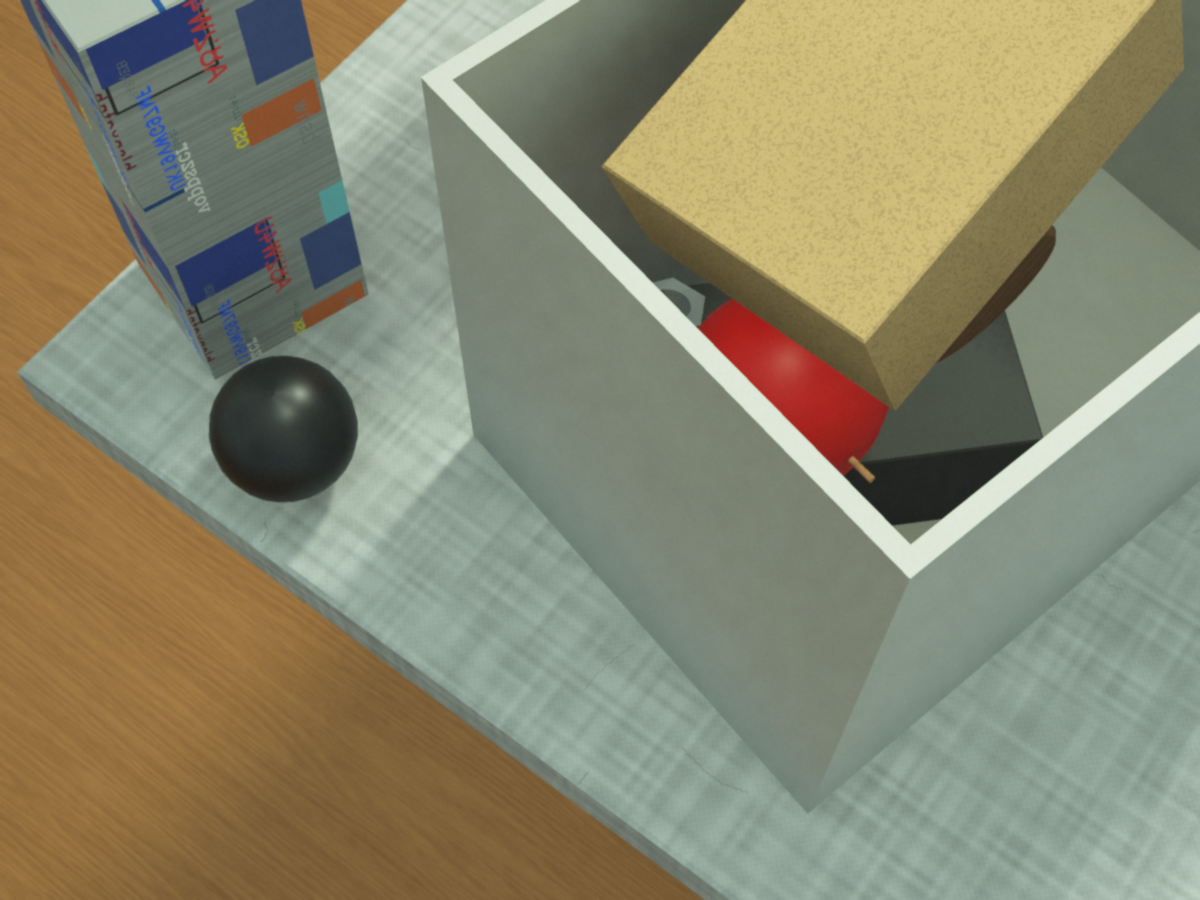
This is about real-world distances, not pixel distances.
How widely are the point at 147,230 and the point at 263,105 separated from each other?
0.069m

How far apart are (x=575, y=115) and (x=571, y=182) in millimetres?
34

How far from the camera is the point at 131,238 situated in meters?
0.667

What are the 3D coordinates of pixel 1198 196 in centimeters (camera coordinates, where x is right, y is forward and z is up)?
(24.9, 68.4, 10.5)

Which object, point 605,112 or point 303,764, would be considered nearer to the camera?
point 605,112

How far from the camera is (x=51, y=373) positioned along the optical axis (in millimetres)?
679

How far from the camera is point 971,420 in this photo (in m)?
0.597

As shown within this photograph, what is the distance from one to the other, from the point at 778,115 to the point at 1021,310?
0.839 ft

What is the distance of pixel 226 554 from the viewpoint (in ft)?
4.807

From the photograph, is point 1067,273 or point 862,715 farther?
point 1067,273

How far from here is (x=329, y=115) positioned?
740mm

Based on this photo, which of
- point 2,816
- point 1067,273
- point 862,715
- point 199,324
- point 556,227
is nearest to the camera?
point 556,227

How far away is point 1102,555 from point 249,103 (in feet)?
1.157

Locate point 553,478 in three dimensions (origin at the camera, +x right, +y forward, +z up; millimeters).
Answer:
(-17, 607, -11)

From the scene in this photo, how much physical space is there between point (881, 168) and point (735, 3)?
0.393ft

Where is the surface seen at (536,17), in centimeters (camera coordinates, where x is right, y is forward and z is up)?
(-1.9, 48.0, 12.6)

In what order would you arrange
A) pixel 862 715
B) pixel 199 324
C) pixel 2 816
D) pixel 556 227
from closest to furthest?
1. pixel 556 227
2. pixel 862 715
3. pixel 199 324
4. pixel 2 816

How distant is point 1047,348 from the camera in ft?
2.235

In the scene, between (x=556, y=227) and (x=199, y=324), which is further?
(x=199, y=324)

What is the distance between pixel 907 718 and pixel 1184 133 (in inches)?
10.67

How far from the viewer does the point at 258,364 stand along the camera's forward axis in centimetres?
62.2

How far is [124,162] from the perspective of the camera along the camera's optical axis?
547 mm

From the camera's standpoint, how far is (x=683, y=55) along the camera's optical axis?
0.546 metres
